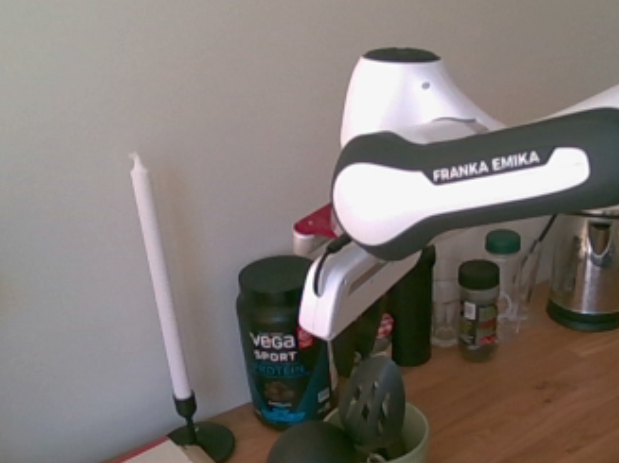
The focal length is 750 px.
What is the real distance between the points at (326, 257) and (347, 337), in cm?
13.3
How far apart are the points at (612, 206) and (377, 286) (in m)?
0.333
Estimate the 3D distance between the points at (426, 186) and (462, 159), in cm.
3.6
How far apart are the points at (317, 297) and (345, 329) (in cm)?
9.7
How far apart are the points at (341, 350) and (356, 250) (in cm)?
14.0
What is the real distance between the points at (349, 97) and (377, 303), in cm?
23.6
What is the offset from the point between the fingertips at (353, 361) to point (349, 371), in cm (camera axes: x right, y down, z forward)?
-0.2, 0.9, -2.4
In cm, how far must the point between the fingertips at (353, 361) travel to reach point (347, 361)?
3.3
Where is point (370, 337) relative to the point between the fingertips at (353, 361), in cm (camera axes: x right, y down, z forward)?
2.0, -2.8, -1.0
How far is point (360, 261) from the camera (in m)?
0.709
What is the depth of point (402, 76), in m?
0.625
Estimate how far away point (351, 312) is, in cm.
73.7
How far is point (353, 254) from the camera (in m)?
0.707
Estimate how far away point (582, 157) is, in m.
0.469
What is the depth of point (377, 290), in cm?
77.7
